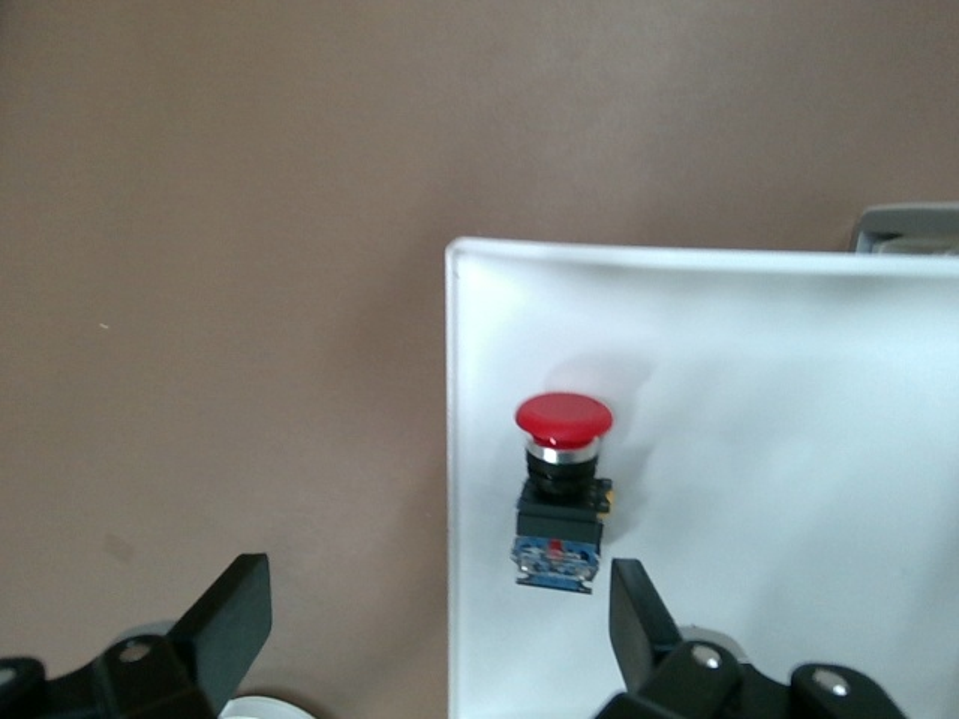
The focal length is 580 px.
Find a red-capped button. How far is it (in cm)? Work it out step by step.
Pixel: (564, 420)
Endpoints: (516, 420), (612, 420)
Size in pixels = 612 - 516 = 96 px
Physical size ≈ 3.8 cm
Depth = focal length × physical size / size in pixels = 580 × 3.8 / 96 = 23.0 cm
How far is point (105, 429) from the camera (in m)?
0.506
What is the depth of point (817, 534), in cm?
24.3
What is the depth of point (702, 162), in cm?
34.6
